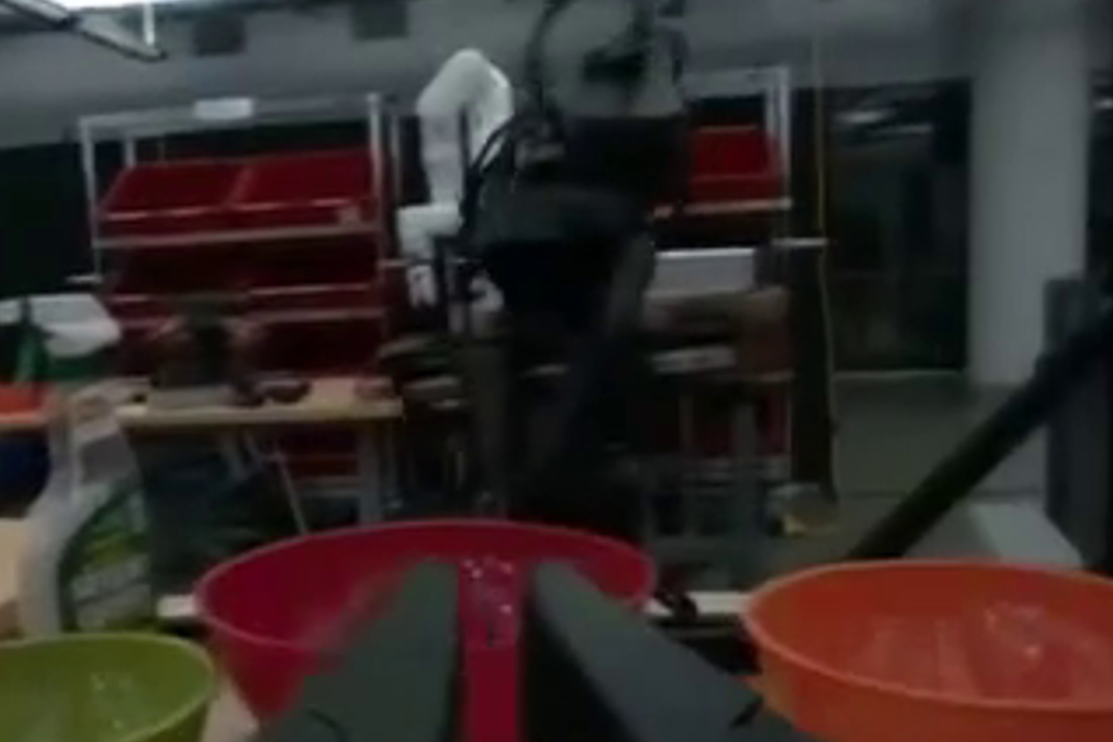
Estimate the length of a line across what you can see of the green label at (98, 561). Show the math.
True size ≈ 6.1 cm
Opposite edges: (57, 565), (147, 558)
Size in the image = √((147 - 57)² + (565 - 558)²) = 90 px
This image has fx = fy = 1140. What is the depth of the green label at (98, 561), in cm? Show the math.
Depth = focal length · true size / size in the image = 1140 · 6.1 / 90 = 77.3 cm
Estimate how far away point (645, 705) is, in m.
0.075
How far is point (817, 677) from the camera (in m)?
0.514
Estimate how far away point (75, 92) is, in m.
5.225
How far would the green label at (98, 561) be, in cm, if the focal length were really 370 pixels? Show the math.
Depth = focal length · true size / size in the image = 370 · 6.1 / 90 = 25.1 cm
